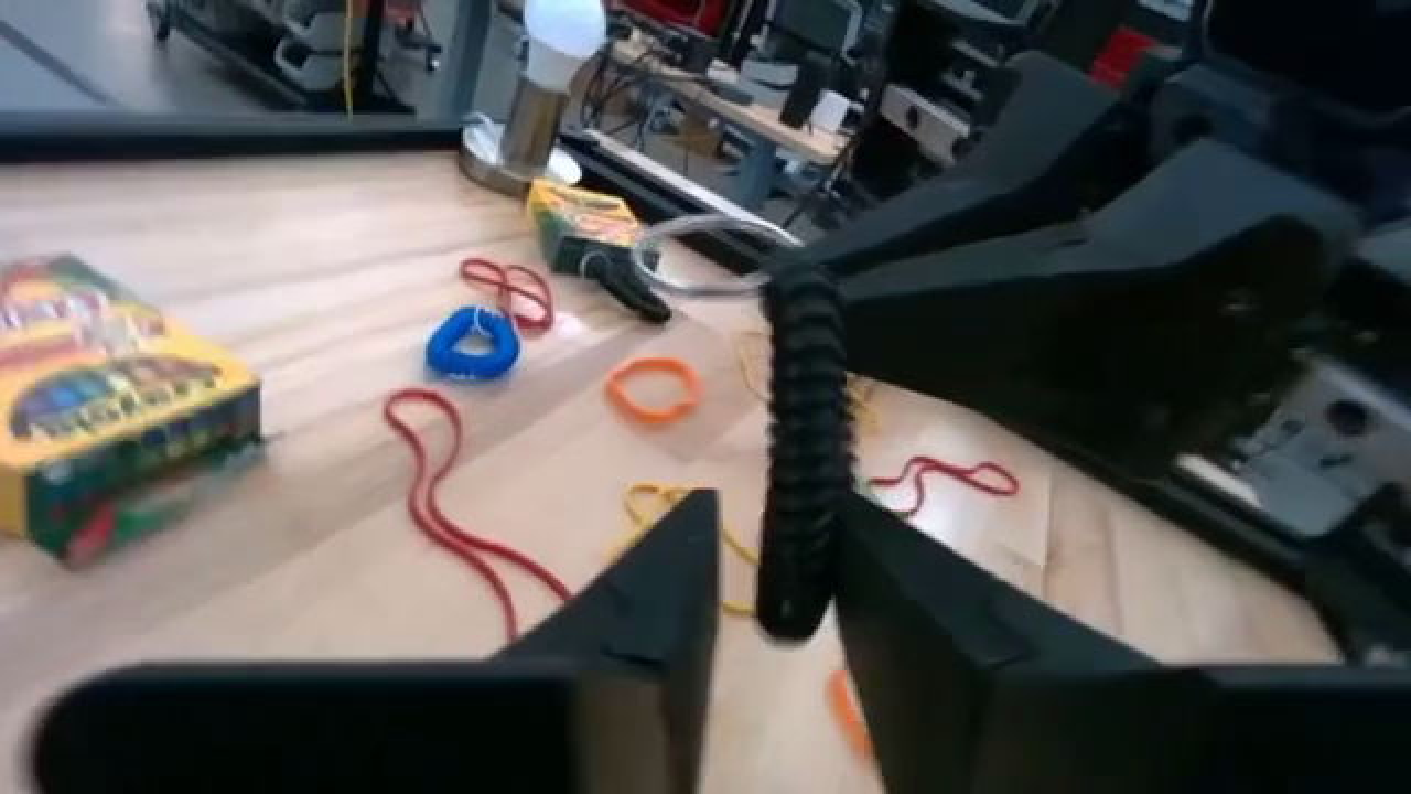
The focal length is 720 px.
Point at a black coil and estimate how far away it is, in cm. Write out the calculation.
Position in the image: (810, 406)
Edge pixels: (802, 638), (810, 266)
Size in the image = √((810 - 802)² + (638 - 266)²) = 372 px
Actual size ≈ 4.9 cm
Distance from the camera = focal length · actual size / size in the image = 720 · 4.9 / 372 = 9.5 cm
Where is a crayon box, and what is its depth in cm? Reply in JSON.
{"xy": [128, 400], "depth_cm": 22.1}
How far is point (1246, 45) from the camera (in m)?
0.141
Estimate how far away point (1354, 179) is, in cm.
12.8
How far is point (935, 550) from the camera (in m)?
0.081
